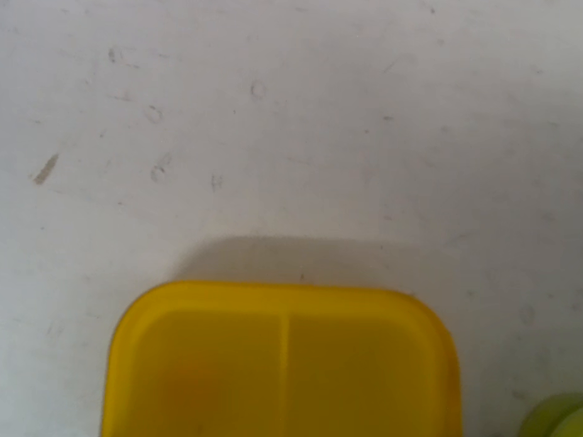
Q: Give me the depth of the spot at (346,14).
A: 11.1 centimeters
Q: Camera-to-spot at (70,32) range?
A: 10.7 centimeters
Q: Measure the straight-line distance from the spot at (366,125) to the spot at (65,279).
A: 8.2 centimeters
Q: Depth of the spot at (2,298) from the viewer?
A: 9.9 centimeters
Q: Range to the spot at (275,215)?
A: 10.5 centimeters
